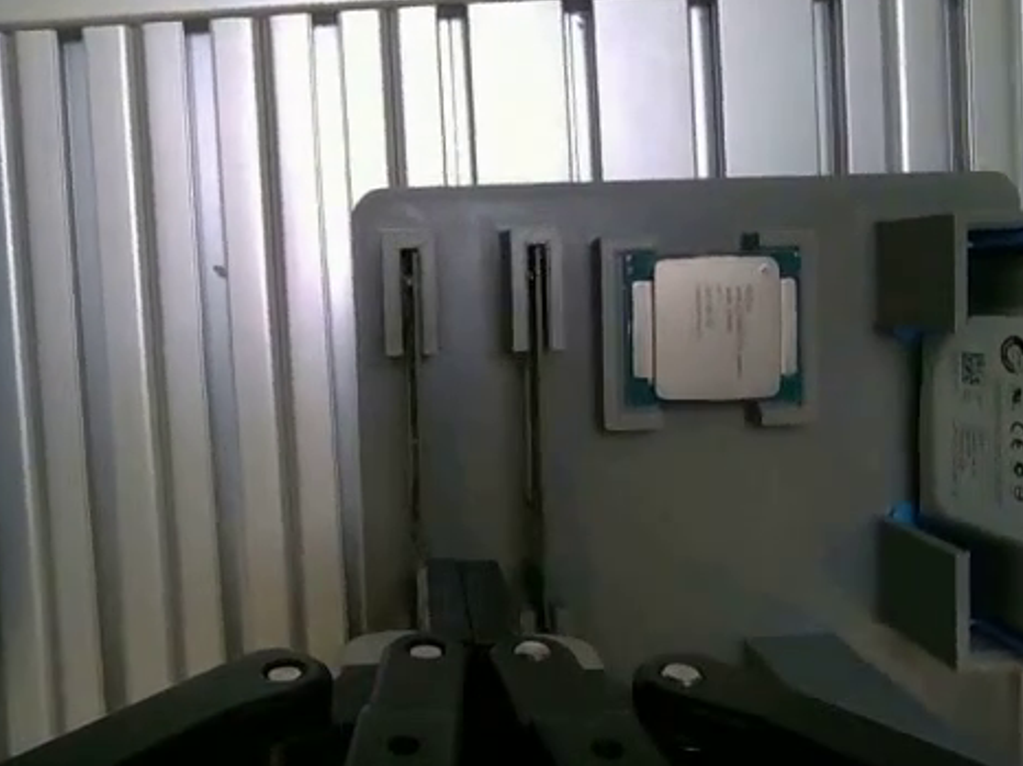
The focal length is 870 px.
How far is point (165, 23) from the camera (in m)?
0.268
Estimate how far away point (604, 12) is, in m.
0.269
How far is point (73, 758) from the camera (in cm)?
8.1
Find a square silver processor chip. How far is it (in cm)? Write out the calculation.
Location: (716, 343)
Endpoints: (637, 329), (795, 329)
Size in pixels = 795 - 637 = 158 px
Actual size ≈ 4.7 cm
Distance from the camera = focal length × actual size / size in pixels = 870 × 4.7 / 158 = 25.9 cm
